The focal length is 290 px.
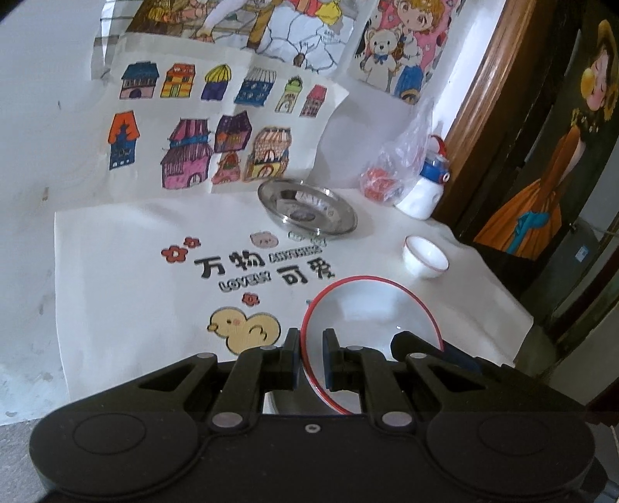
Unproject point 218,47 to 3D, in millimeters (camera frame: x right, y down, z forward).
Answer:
(-119, -277, 274)

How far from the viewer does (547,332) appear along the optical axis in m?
1.749

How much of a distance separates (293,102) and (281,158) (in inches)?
4.05

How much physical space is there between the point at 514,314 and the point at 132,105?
731 millimetres

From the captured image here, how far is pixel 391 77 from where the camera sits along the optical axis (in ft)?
1.568

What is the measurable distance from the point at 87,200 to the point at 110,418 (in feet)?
1.249

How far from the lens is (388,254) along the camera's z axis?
47.2cm

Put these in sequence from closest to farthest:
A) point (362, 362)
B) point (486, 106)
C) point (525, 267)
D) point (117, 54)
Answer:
1. point (362, 362)
2. point (117, 54)
3. point (486, 106)
4. point (525, 267)

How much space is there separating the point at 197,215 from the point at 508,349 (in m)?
0.531

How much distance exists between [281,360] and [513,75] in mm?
800

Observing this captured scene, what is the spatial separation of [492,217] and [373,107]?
0.647m

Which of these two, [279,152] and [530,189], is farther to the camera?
[530,189]

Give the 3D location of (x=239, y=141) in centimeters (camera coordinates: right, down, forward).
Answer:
(-11.0, -19.0, 40.3)

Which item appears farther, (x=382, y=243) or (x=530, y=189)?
(x=530, y=189)

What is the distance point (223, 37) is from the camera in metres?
0.267

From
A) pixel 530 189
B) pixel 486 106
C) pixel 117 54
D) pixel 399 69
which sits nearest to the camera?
pixel 117 54

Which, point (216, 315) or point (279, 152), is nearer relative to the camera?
point (216, 315)

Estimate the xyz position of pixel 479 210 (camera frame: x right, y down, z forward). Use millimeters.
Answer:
(557, -185, 835)

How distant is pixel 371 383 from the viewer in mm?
75

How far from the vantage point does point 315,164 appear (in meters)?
0.533

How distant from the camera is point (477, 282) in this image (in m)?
0.513

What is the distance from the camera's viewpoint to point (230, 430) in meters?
0.055

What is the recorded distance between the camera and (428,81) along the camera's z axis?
0.537 m
